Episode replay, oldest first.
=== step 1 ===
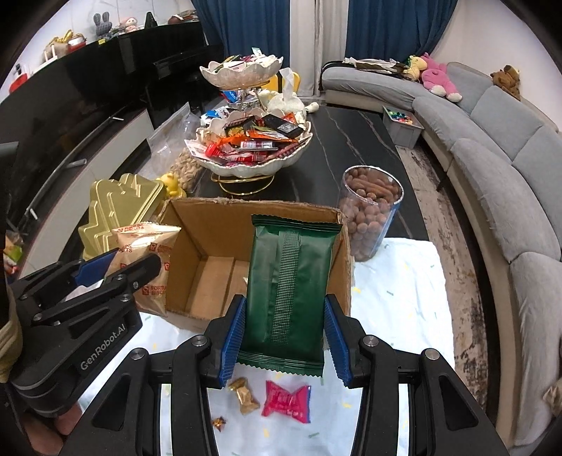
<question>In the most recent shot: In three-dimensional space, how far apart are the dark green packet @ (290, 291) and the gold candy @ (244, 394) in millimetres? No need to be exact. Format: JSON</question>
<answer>{"result_mm": 236}</answer>
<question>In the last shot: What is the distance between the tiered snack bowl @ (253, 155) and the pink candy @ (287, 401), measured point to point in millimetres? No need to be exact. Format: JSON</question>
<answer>{"result_mm": 439}</answer>
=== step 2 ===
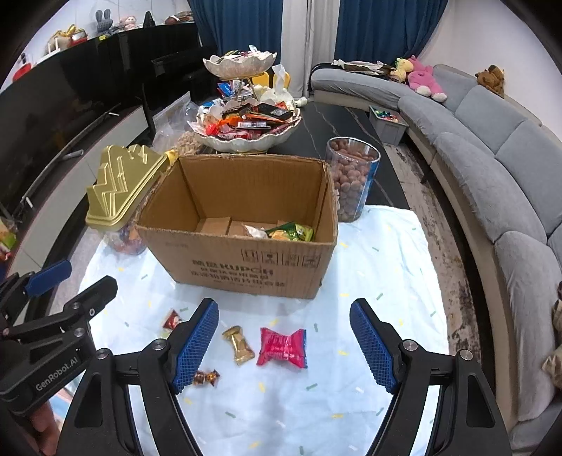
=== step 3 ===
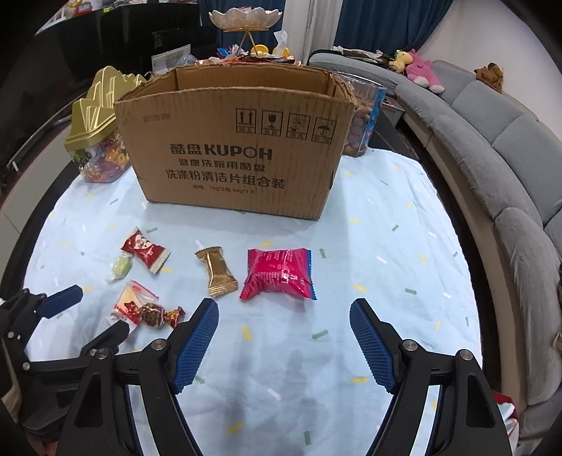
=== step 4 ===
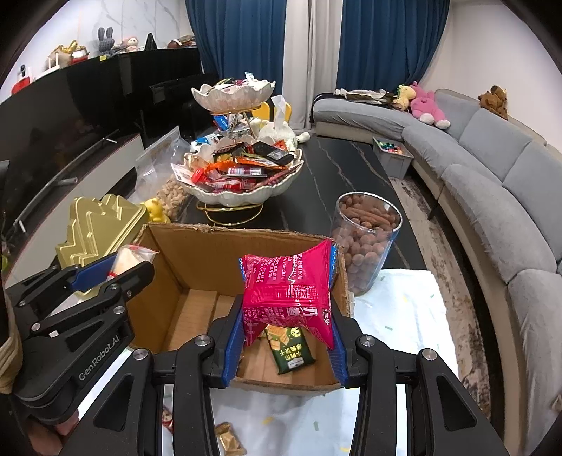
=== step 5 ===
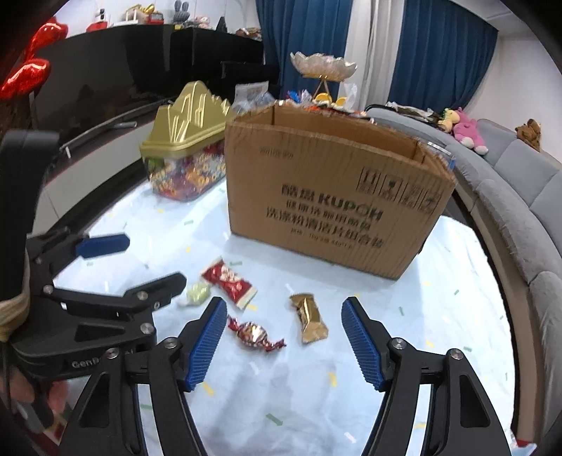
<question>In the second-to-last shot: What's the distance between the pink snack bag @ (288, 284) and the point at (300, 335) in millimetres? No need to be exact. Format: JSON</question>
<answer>{"result_mm": 200}</answer>
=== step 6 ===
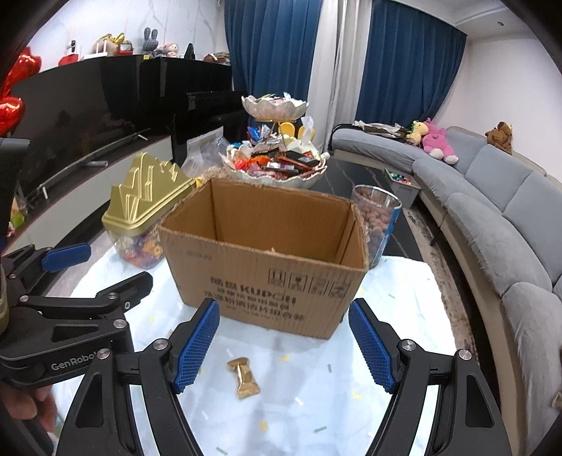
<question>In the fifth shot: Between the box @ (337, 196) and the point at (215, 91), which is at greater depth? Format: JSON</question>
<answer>{"result": "point at (215, 91)"}</answer>
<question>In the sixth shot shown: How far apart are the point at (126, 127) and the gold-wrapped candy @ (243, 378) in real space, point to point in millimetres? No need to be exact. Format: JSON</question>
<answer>{"result_mm": 1887}</answer>
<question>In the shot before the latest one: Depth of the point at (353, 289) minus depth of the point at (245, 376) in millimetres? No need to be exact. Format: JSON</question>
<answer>{"result_mm": 78}</answer>
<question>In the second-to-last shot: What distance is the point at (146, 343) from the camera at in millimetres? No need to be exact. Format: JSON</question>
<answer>{"result_mm": 76}</answer>
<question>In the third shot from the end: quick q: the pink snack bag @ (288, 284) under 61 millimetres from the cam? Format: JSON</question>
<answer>{"result": false}</answer>
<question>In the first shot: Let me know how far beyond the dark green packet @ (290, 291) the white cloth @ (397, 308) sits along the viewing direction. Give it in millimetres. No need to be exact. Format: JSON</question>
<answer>{"result_mm": 205}</answer>
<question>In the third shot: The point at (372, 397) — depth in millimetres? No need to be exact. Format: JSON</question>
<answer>{"result_mm": 151}</answer>
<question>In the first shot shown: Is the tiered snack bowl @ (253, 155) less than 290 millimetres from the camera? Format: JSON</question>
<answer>{"result": false}</answer>
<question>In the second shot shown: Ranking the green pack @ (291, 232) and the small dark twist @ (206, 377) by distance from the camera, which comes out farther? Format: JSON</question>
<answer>{"result": "green pack"}</answer>
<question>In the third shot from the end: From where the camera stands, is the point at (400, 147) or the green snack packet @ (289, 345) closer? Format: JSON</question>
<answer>{"result": "green snack packet @ (289, 345)"}</answer>
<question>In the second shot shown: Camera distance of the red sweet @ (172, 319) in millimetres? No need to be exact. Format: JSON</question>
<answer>{"result_mm": 283}</answer>
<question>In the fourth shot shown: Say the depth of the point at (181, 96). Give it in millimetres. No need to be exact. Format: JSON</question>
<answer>{"result_mm": 1409}</answer>
